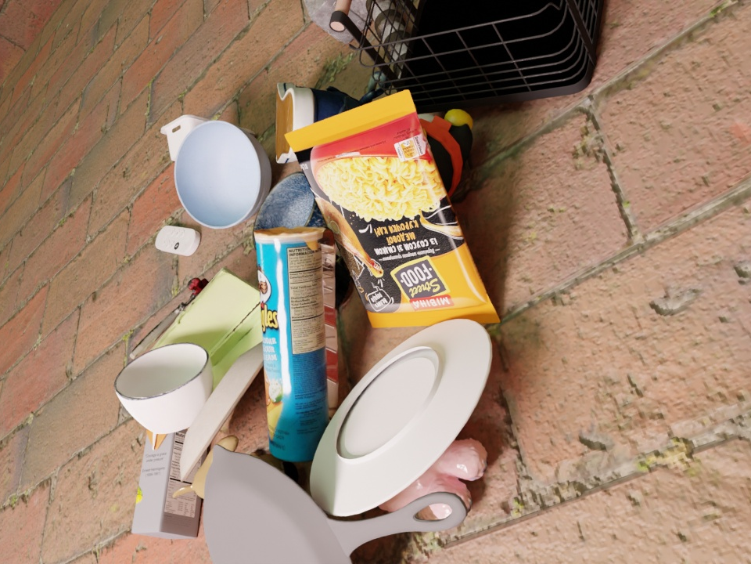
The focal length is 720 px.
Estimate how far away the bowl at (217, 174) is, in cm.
102.2
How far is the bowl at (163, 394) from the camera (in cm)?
85.8
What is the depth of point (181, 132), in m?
1.075
